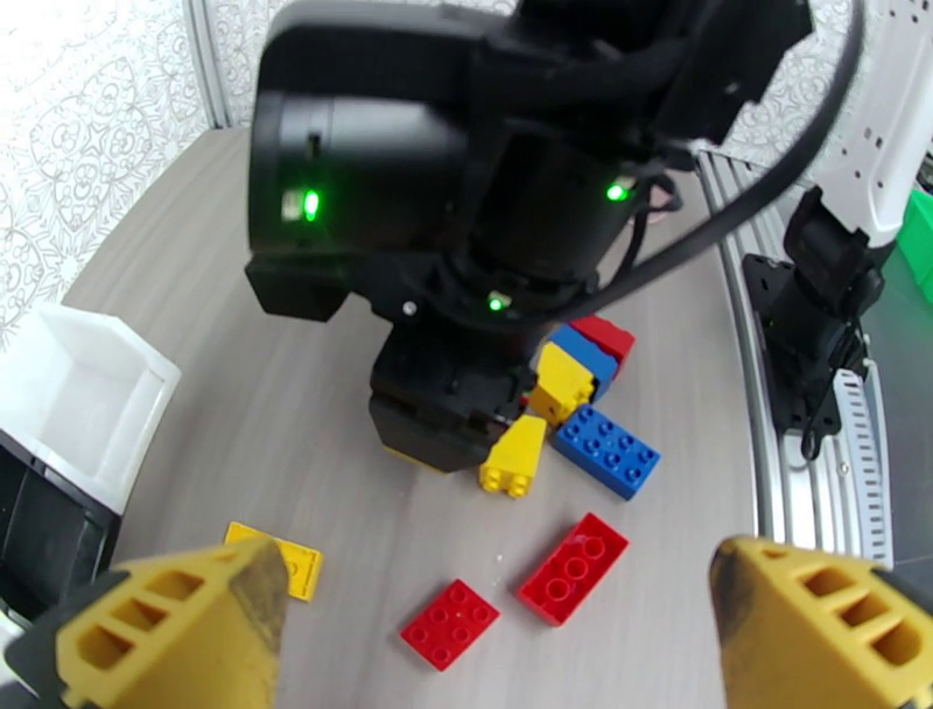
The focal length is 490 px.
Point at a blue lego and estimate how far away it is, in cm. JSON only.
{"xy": [604, 449], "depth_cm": 29.2}
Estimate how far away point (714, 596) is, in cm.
8.8
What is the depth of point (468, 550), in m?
0.27
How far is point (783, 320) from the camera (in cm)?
35.1
